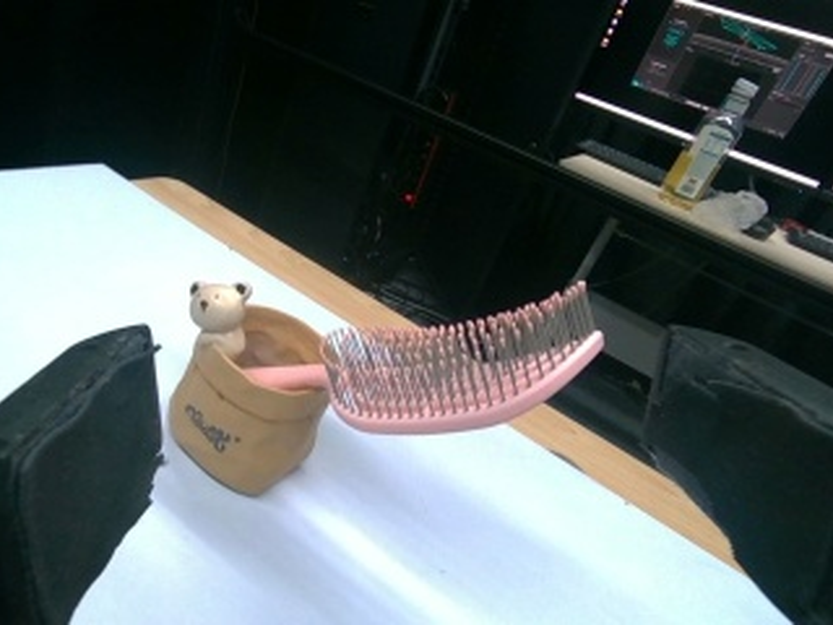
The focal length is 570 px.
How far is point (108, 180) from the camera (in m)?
0.580
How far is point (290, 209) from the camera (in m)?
1.698
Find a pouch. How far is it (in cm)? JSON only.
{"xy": [240, 417], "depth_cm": 28.2}
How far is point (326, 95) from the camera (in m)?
1.516
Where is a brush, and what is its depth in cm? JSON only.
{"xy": [464, 363], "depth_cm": 22.6}
